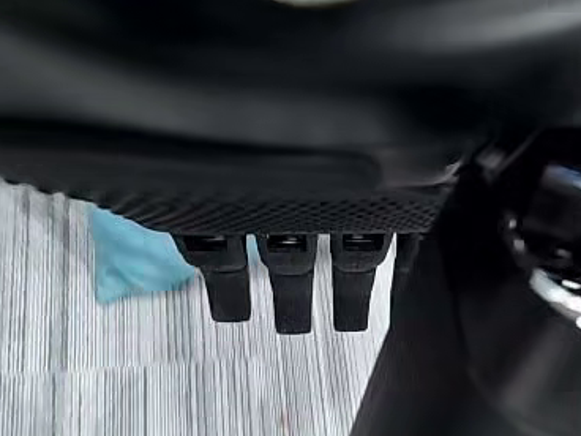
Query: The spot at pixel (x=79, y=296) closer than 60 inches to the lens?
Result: yes
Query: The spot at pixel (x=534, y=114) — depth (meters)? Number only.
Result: 0.056
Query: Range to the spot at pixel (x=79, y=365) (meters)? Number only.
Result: 0.603
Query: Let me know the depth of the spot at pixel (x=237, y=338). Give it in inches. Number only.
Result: 25.0
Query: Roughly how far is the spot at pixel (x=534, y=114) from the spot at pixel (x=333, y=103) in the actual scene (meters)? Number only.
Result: 0.024
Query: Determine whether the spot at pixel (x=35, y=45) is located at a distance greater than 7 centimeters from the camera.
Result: no
